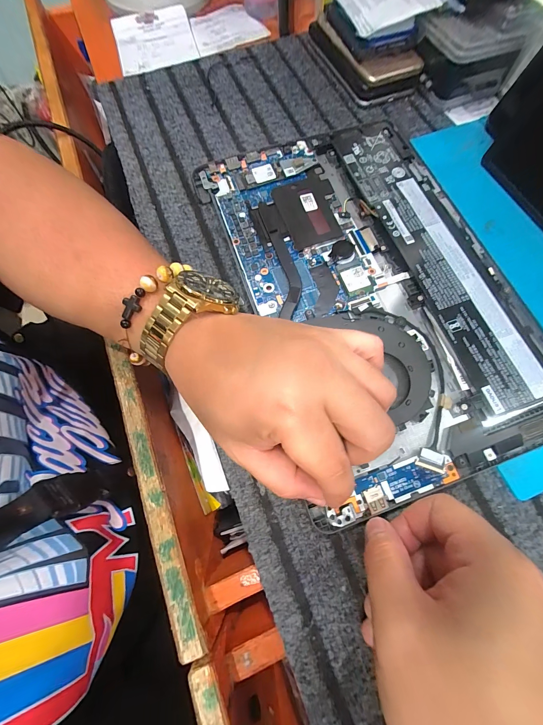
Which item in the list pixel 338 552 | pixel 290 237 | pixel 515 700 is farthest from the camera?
pixel 290 237

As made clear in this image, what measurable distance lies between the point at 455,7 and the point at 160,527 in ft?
1.809

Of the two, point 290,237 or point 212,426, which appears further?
point 290,237

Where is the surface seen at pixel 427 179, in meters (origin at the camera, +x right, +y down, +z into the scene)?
(0.157, -0.180, 0.280)

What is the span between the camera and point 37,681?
0.158 m

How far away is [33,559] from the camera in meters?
0.191

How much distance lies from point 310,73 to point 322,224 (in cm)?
23.1

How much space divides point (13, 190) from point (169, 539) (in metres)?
0.261

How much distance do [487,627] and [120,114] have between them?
531 mm

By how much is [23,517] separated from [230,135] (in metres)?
0.404

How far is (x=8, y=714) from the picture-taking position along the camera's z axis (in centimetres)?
14.2

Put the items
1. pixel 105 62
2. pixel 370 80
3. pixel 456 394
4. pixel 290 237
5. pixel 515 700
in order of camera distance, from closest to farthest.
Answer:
pixel 515 700 < pixel 456 394 < pixel 290 237 < pixel 370 80 < pixel 105 62

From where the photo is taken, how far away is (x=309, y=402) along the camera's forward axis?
130 mm

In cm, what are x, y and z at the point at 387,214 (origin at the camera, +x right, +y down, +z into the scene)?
(10.9, -13.6, 26.2)

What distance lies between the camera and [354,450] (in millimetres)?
151

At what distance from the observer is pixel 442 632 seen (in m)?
0.098

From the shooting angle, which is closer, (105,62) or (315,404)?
(315,404)

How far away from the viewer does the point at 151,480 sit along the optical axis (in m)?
0.211

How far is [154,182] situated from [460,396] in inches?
14.18

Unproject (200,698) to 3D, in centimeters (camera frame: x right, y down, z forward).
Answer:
(-4.1, 20.2, 16.2)

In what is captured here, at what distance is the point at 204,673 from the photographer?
0.548 ft

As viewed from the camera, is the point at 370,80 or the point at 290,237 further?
the point at 370,80

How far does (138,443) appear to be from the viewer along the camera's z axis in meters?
0.222
